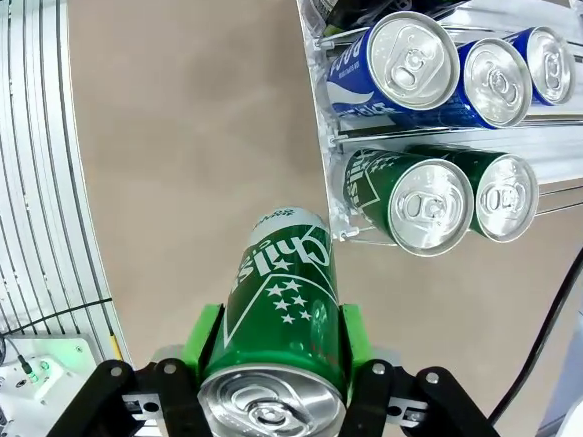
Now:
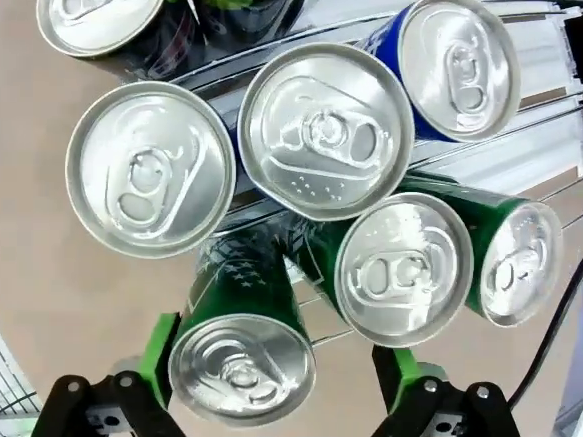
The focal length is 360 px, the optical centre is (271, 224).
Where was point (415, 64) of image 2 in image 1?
[532, 57]
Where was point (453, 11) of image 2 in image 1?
[549, 37]
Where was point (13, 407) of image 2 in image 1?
[35, 326]
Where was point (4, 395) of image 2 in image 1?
[29, 312]
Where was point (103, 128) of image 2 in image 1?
[394, 30]
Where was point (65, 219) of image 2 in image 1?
[212, 119]
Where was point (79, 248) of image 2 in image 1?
[218, 146]
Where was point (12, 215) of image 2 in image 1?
[155, 106]
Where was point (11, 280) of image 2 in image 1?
[130, 166]
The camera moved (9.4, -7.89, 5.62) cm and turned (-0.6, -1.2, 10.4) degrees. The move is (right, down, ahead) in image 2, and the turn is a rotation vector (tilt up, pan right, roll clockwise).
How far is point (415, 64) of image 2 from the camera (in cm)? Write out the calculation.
In image 1: (532, 57)
Lens distortion: too large to triangulate
Estimated depth: about 9.7 cm
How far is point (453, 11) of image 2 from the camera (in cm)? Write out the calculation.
In image 1: (549, 37)
Lens distortion: too large to triangulate
Estimated depth: about 9.4 cm
